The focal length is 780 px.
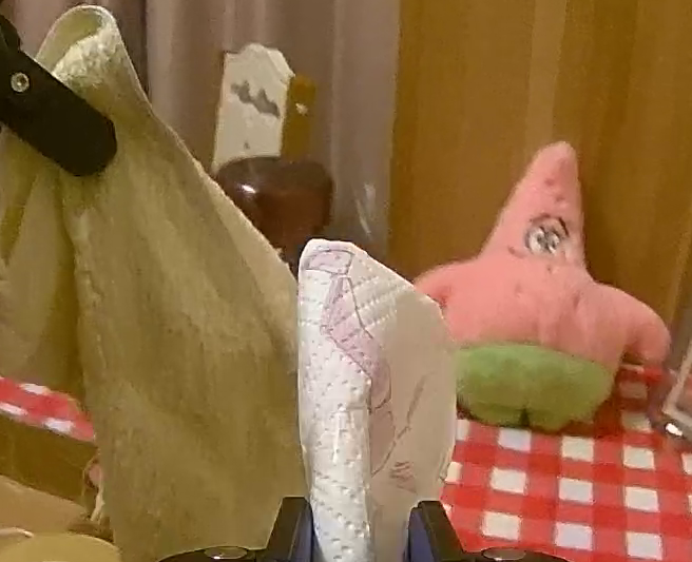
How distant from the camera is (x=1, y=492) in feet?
1.816

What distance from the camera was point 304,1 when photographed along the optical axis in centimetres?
158.7

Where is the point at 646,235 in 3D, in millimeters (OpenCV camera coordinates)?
(286, -46, 717)

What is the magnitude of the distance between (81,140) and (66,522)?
0.409m

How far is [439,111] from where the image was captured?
0.734m

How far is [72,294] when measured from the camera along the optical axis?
224 millimetres

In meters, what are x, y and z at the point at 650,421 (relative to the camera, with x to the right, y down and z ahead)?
(0.272, 0.123, 0.663)

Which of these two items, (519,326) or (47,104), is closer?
(47,104)

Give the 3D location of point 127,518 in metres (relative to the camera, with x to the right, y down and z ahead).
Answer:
(-0.068, 0.072, 0.228)

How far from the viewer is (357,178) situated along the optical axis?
1667 millimetres

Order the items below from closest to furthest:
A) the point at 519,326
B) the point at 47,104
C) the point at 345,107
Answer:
1. the point at 47,104
2. the point at 519,326
3. the point at 345,107

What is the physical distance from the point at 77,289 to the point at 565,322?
47.4 centimetres

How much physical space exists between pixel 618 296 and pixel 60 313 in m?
0.540

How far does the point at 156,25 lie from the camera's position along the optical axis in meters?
1.689

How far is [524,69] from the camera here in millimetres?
693

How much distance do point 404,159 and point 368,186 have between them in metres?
0.904

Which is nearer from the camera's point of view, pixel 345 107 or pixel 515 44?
pixel 515 44

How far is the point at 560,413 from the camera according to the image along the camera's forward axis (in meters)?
0.645

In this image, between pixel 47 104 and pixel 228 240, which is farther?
pixel 228 240

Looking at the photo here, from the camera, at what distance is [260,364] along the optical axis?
235 mm

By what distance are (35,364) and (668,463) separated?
55.4cm

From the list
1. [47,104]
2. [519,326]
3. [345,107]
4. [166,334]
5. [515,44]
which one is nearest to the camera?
[47,104]
